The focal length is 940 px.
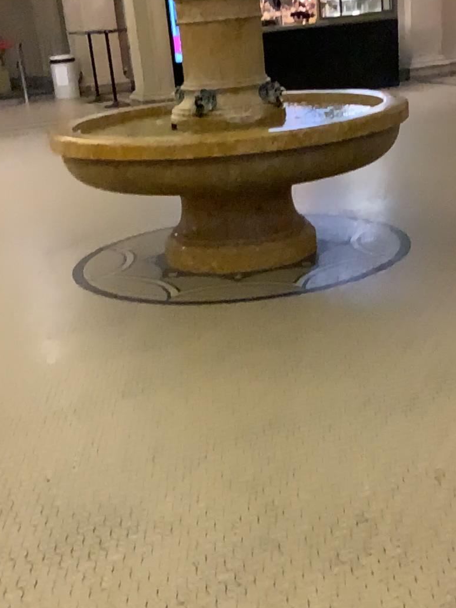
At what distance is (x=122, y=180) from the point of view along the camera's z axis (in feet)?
15.1

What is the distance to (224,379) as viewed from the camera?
3.64 metres

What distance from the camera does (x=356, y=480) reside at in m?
2.77

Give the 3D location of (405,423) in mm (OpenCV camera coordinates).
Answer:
(593, 399, 3098)

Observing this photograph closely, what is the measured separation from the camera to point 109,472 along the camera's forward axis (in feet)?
9.83

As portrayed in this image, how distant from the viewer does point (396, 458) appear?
9.42 feet

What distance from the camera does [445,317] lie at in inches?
160

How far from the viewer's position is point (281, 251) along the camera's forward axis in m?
4.81

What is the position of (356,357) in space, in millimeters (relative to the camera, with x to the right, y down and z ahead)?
(513, 213, 3720)

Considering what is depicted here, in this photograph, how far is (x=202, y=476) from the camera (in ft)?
9.52

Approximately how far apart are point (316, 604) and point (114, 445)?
1.17m

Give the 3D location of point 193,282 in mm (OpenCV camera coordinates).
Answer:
(-168, -104, 4639)

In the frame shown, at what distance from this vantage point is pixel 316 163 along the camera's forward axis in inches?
185
